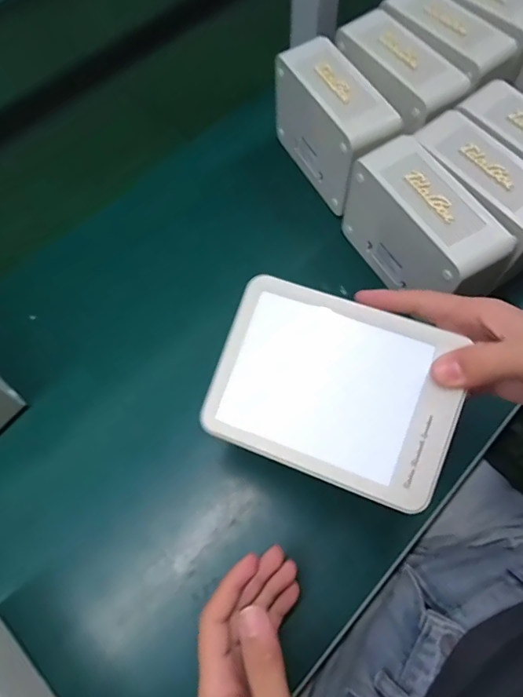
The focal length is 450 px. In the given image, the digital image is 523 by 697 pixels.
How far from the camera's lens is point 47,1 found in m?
0.710

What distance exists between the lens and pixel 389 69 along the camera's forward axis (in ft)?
1.379

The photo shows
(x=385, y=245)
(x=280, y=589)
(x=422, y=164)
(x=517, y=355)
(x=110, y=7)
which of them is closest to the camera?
(x=517, y=355)

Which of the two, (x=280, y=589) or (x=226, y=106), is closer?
(x=280, y=589)

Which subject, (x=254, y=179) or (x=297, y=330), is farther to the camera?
(x=254, y=179)

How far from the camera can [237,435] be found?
0.898ft

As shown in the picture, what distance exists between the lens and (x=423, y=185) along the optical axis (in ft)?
1.184

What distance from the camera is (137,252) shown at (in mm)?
558

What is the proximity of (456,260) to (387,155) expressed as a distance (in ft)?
0.360

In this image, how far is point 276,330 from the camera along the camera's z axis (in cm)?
27.8

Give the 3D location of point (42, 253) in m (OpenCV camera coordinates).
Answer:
(-0.253, -0.110, 0.525)

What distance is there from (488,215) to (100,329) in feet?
1.385

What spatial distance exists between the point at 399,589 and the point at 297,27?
58.7cm

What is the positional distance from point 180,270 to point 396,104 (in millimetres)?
299

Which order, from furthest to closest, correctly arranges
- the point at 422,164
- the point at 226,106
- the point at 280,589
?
the point at 226,106 → the point at 422,164 → the point at 280,589

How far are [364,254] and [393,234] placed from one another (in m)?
0.063

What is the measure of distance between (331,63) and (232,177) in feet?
0.540

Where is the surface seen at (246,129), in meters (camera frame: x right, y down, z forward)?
(-0.016, -0.248, 0.511)

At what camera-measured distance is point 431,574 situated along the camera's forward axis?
39.8 centimetres

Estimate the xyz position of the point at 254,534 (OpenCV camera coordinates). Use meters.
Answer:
(-0.006, 0.148, 0.359)

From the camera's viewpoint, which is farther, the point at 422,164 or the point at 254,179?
the point at 254,179

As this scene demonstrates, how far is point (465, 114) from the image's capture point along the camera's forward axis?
1.303ft

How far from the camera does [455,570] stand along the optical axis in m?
0.403
